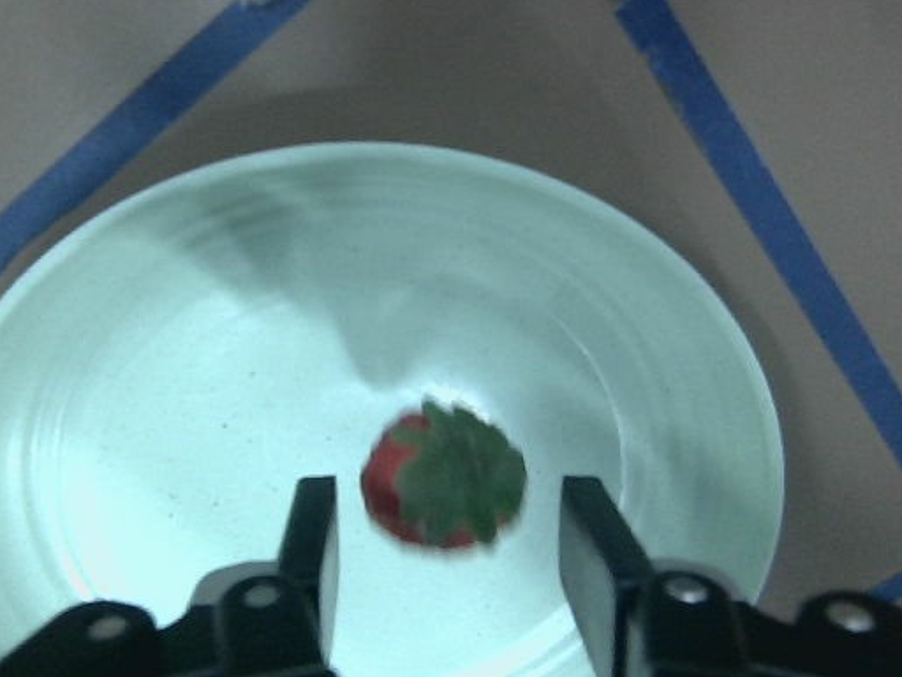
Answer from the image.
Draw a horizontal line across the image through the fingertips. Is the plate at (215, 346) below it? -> No
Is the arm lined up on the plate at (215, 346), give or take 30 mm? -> No
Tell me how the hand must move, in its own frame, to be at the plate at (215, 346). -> 53 mm to the left / 27 mm up / 35 mm forward
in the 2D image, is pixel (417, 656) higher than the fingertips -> No
